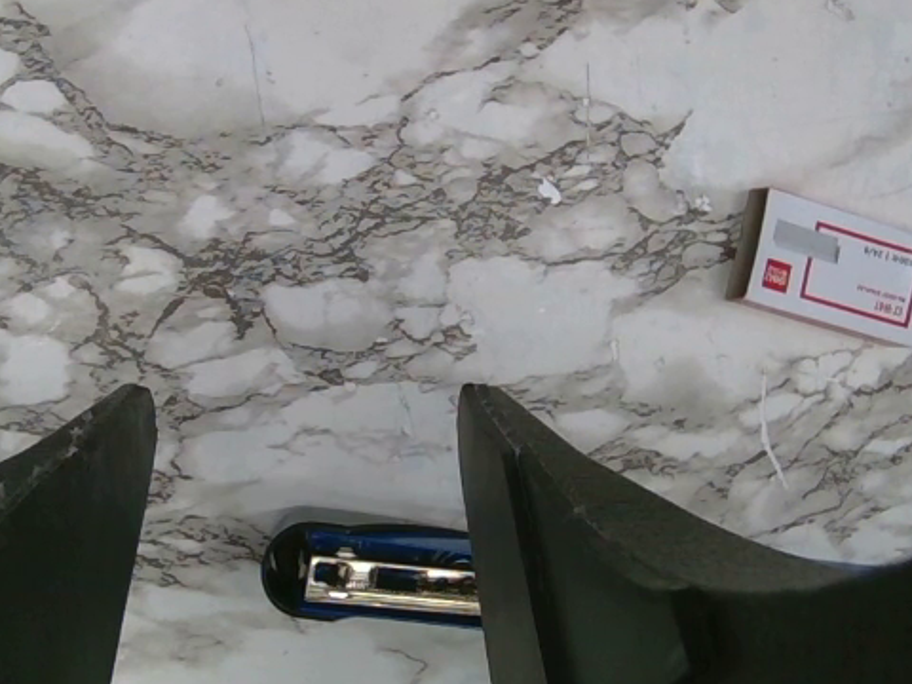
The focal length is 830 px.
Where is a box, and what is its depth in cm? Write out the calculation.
Pixel: (831, 268)
Opposite edges: (818, 324), (849, 213)
Size in pixels = sqrt((849 - 818)^2 + (324 - 213)^2) = 115 px
Actual size: about 4.0 cm
Distance = focal length * actual size / size in pixels = 830 * 4.0 / 115 = 28.9 cm
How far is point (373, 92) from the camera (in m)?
0.261
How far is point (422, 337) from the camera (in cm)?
26.4
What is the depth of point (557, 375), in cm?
27.1
